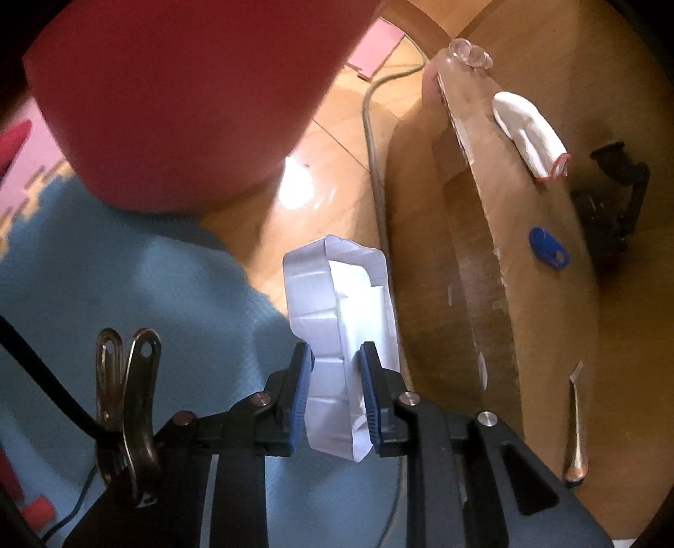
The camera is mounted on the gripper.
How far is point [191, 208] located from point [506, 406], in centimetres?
about 24.9 centimetres
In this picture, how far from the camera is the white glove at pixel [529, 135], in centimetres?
about 13.9 centimetres
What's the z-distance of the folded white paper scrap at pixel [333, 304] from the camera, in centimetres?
about 12.4 centimetres
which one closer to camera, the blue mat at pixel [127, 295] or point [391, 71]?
the blue mat at pixel [127, 295]
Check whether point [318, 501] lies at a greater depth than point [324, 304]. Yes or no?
yes
